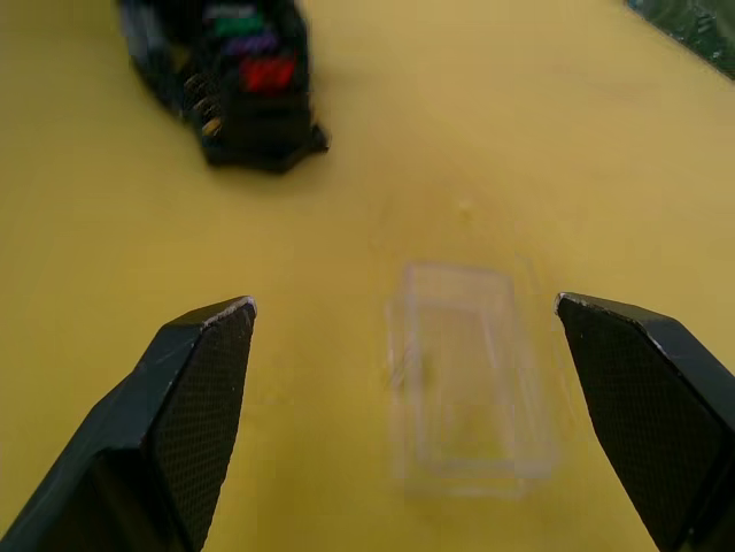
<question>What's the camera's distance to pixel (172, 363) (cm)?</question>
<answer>6.5cm</answer>
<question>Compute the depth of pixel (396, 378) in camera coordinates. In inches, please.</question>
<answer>5.4in</answer>
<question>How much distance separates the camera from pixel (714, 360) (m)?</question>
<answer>0.066m</answer>
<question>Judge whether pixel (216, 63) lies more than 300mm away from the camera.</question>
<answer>no</answer>
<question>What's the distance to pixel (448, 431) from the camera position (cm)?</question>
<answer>13.0cm</answer>
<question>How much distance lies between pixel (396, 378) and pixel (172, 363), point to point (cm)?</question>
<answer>8.4cm</answer>
